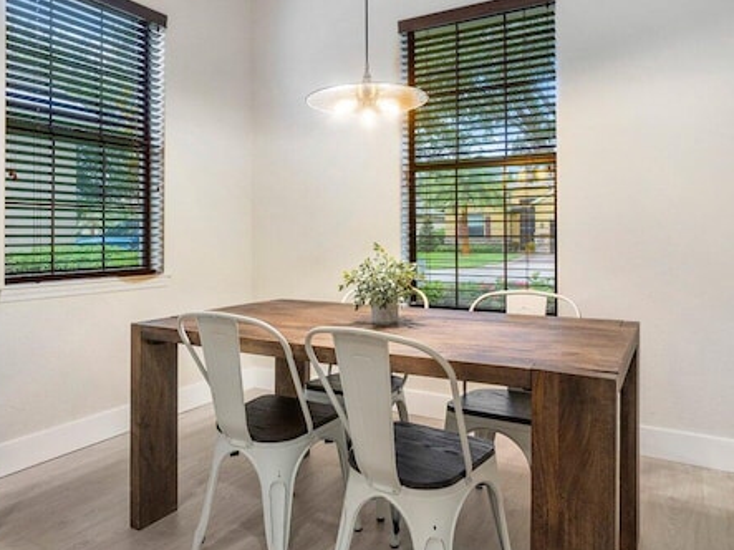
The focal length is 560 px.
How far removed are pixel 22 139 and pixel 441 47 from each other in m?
2.42

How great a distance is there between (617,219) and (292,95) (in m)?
2.34

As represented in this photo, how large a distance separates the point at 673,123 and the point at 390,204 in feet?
5.37

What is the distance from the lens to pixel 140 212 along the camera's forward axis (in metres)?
3.38

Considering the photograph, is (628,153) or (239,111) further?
(239,111)

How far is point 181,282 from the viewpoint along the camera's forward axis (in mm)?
3634

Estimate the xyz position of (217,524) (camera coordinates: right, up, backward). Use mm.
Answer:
(-592, -983, -2238)

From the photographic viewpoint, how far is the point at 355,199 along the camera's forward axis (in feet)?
12.3

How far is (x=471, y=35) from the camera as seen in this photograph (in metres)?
3.32

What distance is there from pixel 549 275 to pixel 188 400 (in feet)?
7.99

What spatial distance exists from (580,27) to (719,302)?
1.60m

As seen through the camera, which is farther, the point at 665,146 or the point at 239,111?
the point at 239,111

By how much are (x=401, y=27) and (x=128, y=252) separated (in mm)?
2220

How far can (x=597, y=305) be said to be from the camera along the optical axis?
306 centimetres

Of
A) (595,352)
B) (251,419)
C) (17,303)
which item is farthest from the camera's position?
(17,303)

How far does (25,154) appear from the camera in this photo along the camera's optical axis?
272 centimetres

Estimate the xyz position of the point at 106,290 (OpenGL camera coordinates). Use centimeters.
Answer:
(-150, -9, -316)

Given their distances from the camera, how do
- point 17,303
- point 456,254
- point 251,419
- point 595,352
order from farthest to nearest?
point 456,254 → point 17,303 → point 251,419 → point 595,352

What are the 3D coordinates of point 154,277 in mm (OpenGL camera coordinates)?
(-1331, -12, -3451)

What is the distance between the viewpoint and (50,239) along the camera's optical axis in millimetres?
2864

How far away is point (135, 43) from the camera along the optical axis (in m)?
3.26

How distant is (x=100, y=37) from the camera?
9.98ft

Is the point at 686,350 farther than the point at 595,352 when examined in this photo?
Yes
